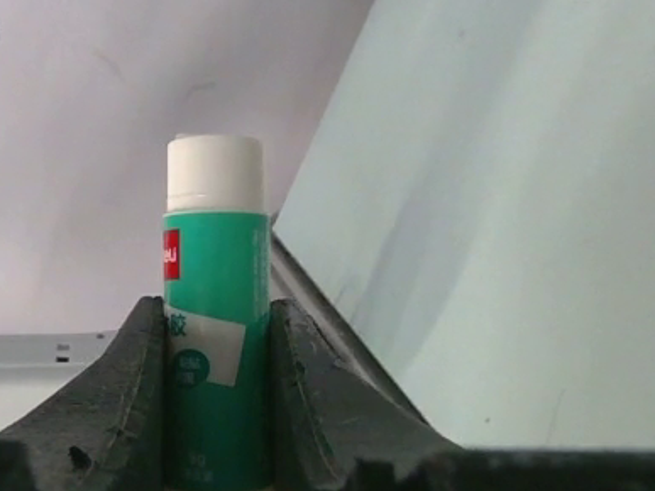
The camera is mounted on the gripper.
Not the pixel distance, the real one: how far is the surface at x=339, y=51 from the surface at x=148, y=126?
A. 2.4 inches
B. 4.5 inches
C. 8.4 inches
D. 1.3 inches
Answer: C.
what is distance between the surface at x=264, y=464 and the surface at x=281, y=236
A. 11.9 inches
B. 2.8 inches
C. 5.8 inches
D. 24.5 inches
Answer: D.
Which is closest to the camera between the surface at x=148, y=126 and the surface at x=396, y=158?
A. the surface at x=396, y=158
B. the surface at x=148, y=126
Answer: A.
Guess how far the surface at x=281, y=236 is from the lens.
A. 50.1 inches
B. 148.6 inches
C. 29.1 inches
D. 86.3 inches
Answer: C.
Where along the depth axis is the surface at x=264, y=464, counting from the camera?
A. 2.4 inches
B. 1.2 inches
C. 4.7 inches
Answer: C.
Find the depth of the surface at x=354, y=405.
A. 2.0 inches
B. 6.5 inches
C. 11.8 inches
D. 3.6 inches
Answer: D.
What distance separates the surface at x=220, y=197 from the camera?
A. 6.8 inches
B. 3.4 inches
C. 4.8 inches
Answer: C.
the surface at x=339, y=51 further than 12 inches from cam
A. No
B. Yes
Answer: B.
